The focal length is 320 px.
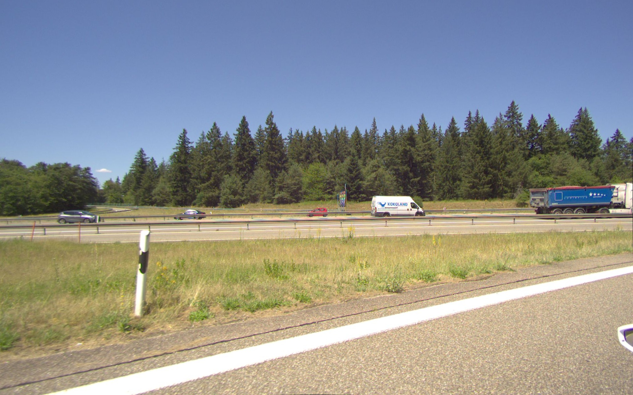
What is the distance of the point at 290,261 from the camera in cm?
737

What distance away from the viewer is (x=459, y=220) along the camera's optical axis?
33.7 meters

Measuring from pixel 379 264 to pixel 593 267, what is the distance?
4.81 m

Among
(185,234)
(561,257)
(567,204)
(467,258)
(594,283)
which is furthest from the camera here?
(567,204)

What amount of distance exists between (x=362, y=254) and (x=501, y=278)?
3.29m

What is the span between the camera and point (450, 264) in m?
6.84

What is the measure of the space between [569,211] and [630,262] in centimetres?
2666

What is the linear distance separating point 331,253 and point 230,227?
22.1 m

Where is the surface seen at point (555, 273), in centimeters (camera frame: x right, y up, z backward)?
(479, -144, -657)

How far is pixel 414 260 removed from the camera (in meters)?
7.80

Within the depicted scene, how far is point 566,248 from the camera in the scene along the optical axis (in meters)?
9.78

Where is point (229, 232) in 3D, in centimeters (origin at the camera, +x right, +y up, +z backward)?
(-632, -223, -2296)

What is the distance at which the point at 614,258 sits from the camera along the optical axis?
8.56 meters

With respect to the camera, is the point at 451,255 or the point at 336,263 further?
the point at 451,255

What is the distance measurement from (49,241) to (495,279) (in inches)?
673

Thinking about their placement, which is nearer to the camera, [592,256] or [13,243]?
[592,256]

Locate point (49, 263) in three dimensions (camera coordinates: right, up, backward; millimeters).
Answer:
(-6518, -1488, -7847)

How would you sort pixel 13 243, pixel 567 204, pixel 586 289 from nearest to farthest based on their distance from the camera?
pixel 586 289
pixel 13 243
pixel 567 204

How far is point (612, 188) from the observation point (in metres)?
36.1

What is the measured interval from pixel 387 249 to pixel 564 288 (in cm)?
455

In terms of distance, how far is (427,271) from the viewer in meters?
6.55

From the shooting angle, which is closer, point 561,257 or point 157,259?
point 157,259

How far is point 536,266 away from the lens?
24.5 feet
